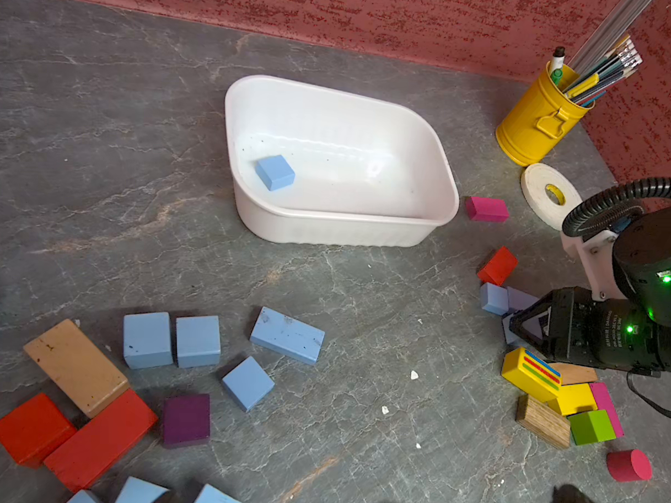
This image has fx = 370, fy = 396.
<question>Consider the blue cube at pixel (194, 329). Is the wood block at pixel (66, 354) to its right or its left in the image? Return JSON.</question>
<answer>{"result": "left"}</answer>
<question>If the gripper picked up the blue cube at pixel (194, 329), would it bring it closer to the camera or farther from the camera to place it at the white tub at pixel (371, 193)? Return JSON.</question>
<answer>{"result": "farther"}</answer>
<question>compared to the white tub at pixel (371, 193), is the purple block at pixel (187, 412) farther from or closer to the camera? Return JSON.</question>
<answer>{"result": "closer"}</answer>
